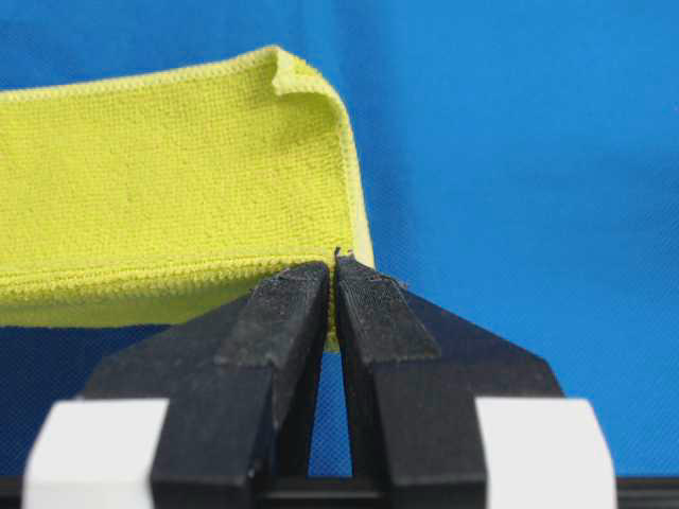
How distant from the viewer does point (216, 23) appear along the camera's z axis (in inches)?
8.58

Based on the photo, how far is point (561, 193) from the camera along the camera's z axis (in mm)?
203

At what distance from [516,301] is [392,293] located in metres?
0.090

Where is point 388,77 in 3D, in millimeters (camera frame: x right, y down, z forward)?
(19, -55, 214)

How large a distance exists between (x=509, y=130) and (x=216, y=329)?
145mm

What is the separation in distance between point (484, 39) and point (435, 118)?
0.034 metres

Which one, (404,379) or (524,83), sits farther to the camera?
(524,83)

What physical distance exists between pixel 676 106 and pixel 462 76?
0.226 ft

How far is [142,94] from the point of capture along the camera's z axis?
19.2cm

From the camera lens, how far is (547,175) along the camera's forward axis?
0.671 feet

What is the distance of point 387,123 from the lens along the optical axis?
209mm

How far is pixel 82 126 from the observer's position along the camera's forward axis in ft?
0.628

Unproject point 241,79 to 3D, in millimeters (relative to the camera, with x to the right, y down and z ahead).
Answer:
(-24, -48, 190)

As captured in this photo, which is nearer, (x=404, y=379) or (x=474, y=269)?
(x=404, y=379)

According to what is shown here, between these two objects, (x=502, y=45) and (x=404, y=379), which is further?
(x=502, y=45)

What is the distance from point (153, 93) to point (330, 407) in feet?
0.330

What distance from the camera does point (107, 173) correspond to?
188 millimetres

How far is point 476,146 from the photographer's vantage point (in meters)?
0.207

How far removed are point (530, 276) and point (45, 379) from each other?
0.137 metres

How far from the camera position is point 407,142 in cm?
20.7

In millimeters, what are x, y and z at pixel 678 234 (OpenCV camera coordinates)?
(104, -5, 200)
